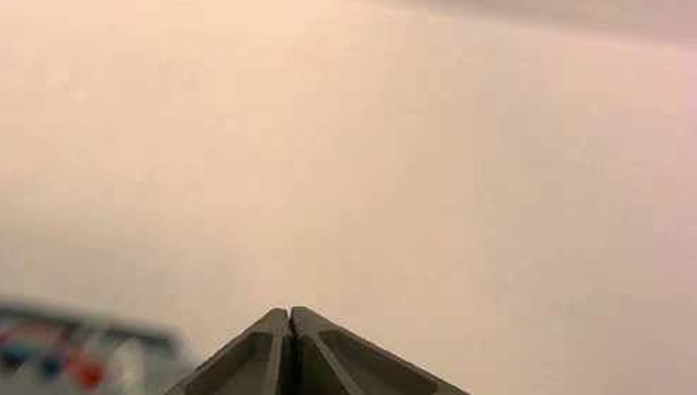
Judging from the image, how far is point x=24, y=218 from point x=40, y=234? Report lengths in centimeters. Around 1.8 centimeters.
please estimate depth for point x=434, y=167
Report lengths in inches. 16.9 inches or so.
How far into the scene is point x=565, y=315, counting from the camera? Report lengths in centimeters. 38.7 centimeters, roughly.
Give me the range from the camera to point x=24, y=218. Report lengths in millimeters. Somewhere near 382 millimeters.
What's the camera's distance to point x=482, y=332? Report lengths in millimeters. Looks like 379 millimeters.
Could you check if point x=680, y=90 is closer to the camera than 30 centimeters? no
